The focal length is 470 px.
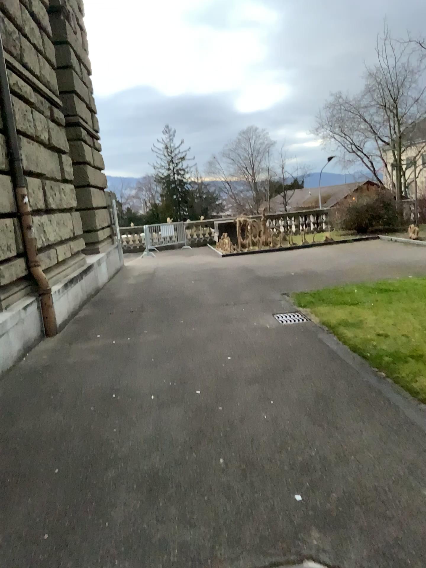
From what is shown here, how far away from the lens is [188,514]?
240 cm

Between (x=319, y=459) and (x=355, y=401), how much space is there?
2.89ft

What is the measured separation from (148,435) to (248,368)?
1.45m

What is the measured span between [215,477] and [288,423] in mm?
796

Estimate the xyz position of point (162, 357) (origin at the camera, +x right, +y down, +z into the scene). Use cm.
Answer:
(-53, 83, 496)

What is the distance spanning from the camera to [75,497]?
8.50ft

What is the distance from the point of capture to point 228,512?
2.39m

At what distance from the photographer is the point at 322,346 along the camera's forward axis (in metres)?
4.97

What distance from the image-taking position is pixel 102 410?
12.2 ft

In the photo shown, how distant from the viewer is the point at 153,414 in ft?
11.8

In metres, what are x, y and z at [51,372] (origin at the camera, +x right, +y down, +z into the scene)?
(-1.59, 0.94, 4.67)

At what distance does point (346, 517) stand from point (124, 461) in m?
1.36

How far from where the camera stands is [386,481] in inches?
101

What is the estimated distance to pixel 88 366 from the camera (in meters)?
4.80

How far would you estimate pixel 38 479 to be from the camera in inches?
110

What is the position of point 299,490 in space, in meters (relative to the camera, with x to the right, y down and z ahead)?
(0.47, 1.14, 2.53)
